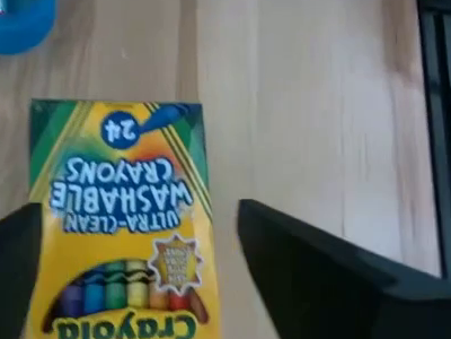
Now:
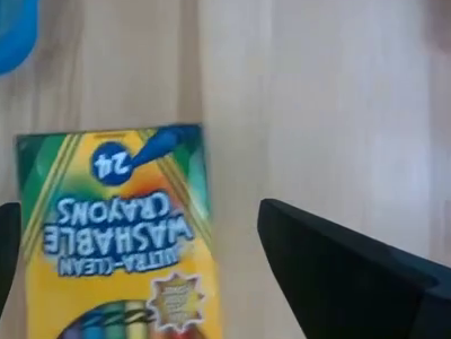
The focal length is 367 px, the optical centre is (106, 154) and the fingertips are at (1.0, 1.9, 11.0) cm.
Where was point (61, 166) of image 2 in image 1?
[73, 128]
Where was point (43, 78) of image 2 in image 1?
[54, 60]
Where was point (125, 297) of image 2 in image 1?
[127, 256]
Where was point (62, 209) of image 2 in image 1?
[71, 167]
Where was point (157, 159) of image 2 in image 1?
[162, 129]
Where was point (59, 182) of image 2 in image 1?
[69, 142]
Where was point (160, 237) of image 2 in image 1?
[162, 200]
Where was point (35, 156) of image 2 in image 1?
[48, 118]
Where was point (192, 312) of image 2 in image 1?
[190, 275]
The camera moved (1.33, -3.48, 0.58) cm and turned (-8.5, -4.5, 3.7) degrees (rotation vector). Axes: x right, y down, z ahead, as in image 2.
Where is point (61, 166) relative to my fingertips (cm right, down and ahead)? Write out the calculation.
Match in image 1: (73, 128)
Lens distortion: small
Without the rotation = (73, 128) rotated by (8.5, 4.5, -3.7) degrees = (98, 74)
Shift in y = 74 - 166 = -92 px
Pixels from centre = 74 - 154 = -80 px
Depth = (focal length * move down - pixels from centre * move ahead) / shift = (367 * (-3.48) - (-80) * 0.58) / (-92) = (-1277.16 - (-46.4)) / (-92) = -1230.76 / (-92) = 13.4 cm
Right of the camera = (x - centre x) * depth / focal length = (61 - 106) * 13.4 / 367 = -1.6 cm
Down from the camera = (y - centre y) * depth / focal length = (166 - 154) * 13.4 / 367 = 0.4 cm
From the fingertips = (right, down, depth) - fingertips = (-1.6, 0.4, 13.4) - (1.0, 1.9, 11.0) = (-2.6, -1.5, 2.4) cm
Between the fingers? no
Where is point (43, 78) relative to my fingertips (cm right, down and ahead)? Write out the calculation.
Match in image 1: (54, 60)
Lens distortion: small
Without the rotation = (54, 60) rotated by (8.5, 4.5, -3.7) degrees = (73, 3)
Shift in y = 3 - 78 = -75 px
Pixels from centre = 3 - 154 = -151 px
Depth = (focal length * move down - pixels from centre * move ahead) / shift = (367 * (-3.48) - (-151) * 0.58) / (-75) = (-1277.16 - (-87.58)) / (-75) = -1189.58 / (-75) = 15.9 cm
Right of the camera = (x - centre x) * depth / focal length = (43 - 106) * 15.9 / 367 = -2.7 cm
Down from the camera = (y - centre y) * depth / focal length = (78 - 154) * 15.9 / 367 = -3.3 cm
From the fingertips = (right, down, depth) - fingertips = (-2.7, -3.3, 15.9) - (1.0, 1.9, 11.0) = (-3.7, -5.2, 4.9) cm
Between the fingers? no
